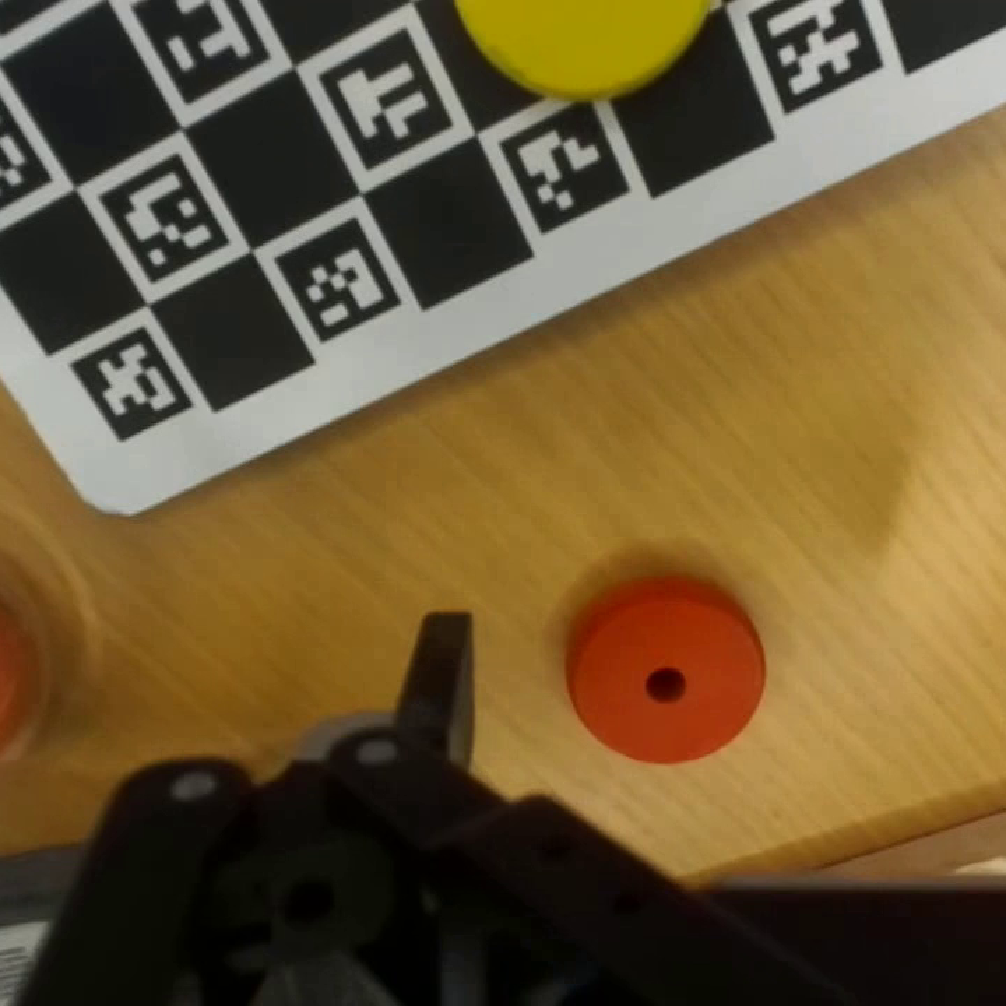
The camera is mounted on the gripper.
Measured from the camera, the checkerboard is 159 millimeters away.
The width across the orange disc at (661,654) works out to 36 millimeters.
Measured in 3D, the distance from the yellow circle at (581,50) to the checkerboard at (239,204) is 58 millimeters.
In this image, the depth of the yellow circle is roughly 140 millimeters.
Relative to the camera, the orange disc at (661,654) sits at a depth of 188 millimeters.
